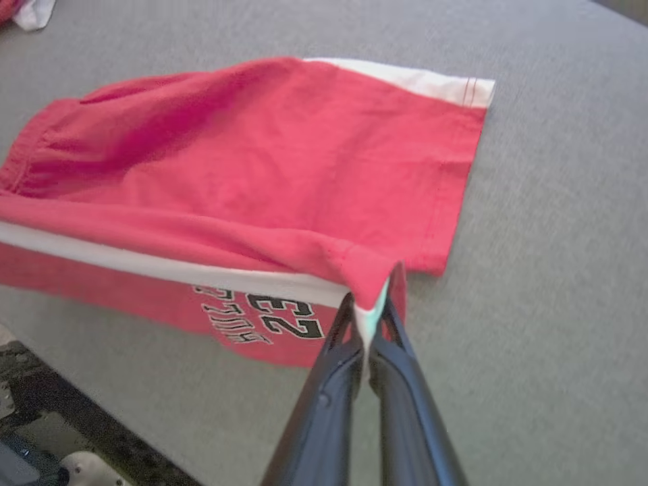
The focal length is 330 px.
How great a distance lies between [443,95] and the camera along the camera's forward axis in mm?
240

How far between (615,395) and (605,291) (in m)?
0.064

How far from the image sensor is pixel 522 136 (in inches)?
9.20

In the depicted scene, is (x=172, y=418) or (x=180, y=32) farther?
(x=180, y=32)

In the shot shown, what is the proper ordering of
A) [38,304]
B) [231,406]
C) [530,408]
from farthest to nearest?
[38,304] > [231,406] > [530,408]

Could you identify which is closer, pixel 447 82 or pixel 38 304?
pixel 447 82

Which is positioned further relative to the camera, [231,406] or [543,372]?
[231,406]

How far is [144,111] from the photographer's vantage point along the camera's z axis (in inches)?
9.74

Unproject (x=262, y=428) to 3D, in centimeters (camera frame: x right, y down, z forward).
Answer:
(-4.1, 12.7, 23.3)

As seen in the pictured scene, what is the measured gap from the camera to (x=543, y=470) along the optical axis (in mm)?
185

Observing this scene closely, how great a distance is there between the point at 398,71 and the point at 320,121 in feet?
0.237

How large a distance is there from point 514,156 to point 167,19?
1.121 feet

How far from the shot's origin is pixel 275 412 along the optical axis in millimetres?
233

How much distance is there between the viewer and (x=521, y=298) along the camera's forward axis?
0.207 meters

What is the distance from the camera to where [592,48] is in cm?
24.8

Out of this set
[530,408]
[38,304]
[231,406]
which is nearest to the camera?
[530,408]

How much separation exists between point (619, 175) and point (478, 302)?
0.139 metres

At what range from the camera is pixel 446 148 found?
0.231 meters

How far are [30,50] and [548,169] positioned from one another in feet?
1.653

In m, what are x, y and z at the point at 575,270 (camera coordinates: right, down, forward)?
(0.166, 0.018, 0.205)

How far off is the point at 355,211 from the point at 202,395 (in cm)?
17.0

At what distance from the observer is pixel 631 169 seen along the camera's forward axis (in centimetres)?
21.4

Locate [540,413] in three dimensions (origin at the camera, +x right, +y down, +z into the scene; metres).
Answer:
(0.133, 0.105, 0.192)
